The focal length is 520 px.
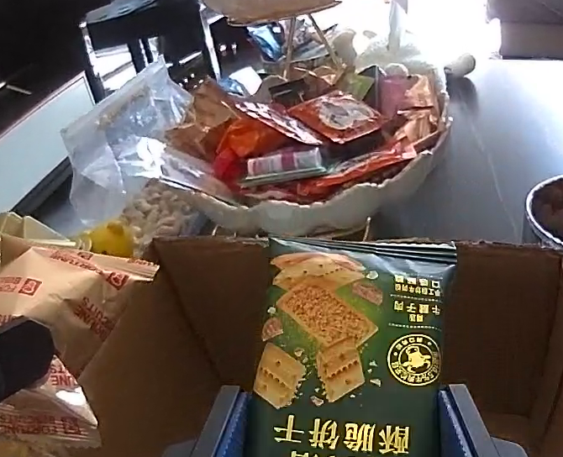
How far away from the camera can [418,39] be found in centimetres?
68.7

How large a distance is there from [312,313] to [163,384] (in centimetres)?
20.9

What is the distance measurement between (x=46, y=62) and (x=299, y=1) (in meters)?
1.480

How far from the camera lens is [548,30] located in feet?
4.859

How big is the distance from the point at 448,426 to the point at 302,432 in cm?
3.0

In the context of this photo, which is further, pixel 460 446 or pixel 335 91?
pixel 335 91

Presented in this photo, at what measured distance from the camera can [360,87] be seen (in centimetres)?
52.6

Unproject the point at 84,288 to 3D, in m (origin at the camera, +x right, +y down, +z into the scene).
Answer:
(-0.063, 0.018, 0.156)

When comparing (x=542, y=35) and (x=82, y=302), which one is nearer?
(x=82, y=302)

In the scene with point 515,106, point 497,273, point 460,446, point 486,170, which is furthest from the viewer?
point 515,106

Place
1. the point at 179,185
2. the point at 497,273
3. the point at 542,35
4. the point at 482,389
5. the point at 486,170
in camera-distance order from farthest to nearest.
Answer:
the point at 542,35 → the point at 486,170 → the point at 179,185 → the point at 482,389 → the point at 497,273

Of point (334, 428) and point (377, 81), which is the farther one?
point (377, 81)

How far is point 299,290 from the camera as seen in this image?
12.3 centimetres

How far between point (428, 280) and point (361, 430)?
0.042 metres

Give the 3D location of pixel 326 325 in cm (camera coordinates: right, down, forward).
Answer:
(1.0, 2.2, 11.6)

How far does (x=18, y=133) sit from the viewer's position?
134.6 cm

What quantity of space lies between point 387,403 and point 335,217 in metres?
0.288

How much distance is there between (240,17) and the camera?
483 mm

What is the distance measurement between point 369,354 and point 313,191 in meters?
0.311

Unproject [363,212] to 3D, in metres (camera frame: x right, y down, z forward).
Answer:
(0.063, -0.012, 0.396)

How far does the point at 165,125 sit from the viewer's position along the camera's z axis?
0.593m

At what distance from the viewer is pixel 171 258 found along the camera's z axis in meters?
0.297

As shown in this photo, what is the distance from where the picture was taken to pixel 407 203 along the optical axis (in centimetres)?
53.7
